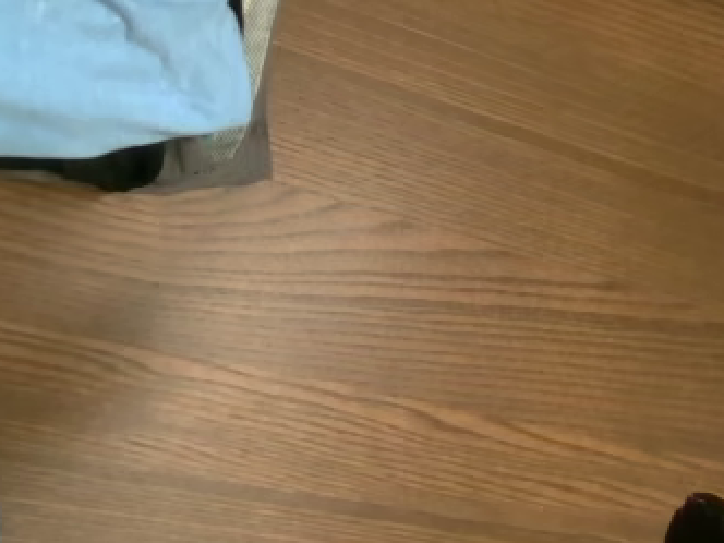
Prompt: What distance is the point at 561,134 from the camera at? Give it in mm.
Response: 544 millimetres

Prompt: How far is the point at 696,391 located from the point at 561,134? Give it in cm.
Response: 23.6 centimetres

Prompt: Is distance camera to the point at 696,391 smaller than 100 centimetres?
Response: yes

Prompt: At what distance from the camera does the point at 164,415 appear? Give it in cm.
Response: 42.9 centimetres

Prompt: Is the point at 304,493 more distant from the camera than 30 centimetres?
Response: yes

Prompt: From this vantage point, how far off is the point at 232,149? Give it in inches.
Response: 15.7 inches

